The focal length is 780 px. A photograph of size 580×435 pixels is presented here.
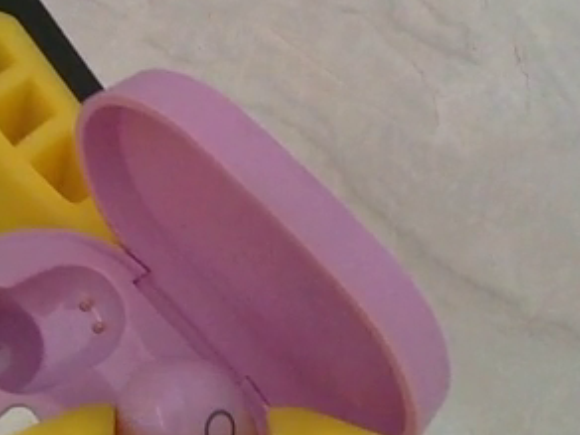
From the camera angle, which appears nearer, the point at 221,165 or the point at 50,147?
the point at 221,165

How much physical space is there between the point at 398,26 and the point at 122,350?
41.7 cm

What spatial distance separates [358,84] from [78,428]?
40.2 cm

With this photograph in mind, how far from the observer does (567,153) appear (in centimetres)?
45.6

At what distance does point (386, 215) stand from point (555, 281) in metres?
0.088

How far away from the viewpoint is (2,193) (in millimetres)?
120

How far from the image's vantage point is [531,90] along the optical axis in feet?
1.564

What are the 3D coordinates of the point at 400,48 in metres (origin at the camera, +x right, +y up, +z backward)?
(0.066, 0.104, -0.484)

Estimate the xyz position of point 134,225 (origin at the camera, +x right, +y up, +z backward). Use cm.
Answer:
(-2.3, -0.1, -11.6)

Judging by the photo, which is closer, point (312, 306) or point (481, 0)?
point (312, 306)

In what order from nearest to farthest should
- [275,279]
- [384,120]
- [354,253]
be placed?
[354,253] < [275,279] < [384,120]

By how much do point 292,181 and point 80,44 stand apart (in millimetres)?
410

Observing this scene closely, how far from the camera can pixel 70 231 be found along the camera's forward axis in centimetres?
11.4

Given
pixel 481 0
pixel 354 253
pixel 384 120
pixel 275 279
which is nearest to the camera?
pixel 354 253

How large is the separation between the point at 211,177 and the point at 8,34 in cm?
5.0

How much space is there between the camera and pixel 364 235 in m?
0.088

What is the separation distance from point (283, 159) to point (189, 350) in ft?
0.123

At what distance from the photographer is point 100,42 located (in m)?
0.466

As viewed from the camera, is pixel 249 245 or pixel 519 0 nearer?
pixel 249 245

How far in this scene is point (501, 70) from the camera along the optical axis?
48.2 cm

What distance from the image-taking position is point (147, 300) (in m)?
0.114

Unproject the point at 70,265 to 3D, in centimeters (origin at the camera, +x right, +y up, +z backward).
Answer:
(-3.2, -0.7, -11.1)

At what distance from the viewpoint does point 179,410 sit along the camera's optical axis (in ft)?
0.277
